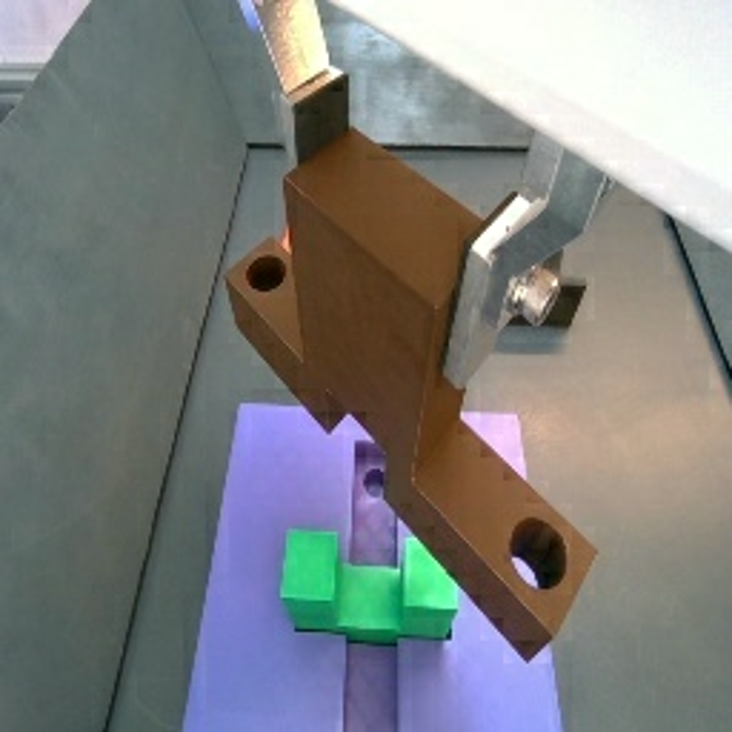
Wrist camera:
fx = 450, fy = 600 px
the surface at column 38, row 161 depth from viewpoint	0.386 metres
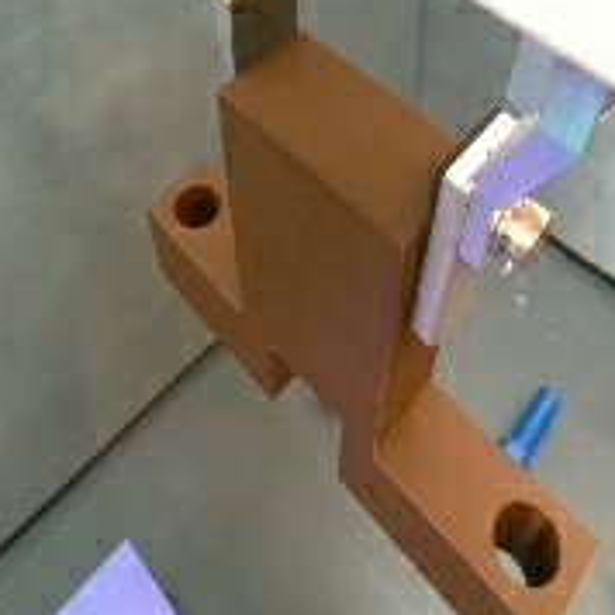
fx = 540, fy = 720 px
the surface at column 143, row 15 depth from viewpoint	0.353 metres
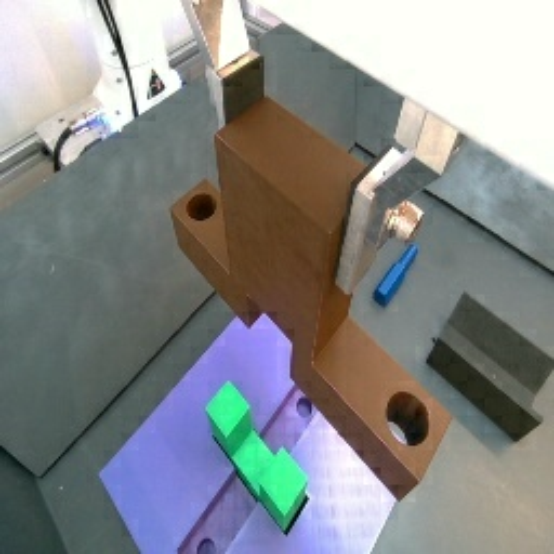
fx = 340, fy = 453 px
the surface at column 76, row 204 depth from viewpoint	0.390 metres
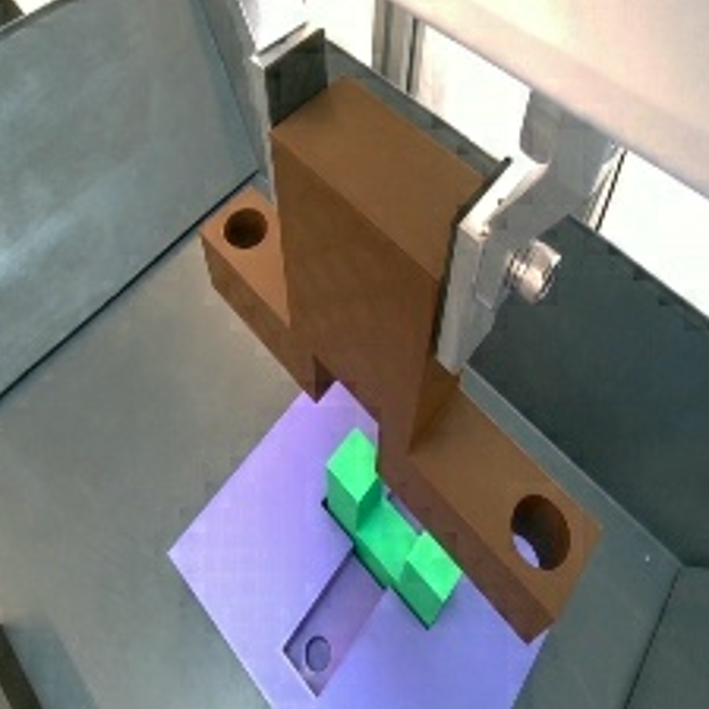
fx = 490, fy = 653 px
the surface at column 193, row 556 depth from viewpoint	0.355 metres
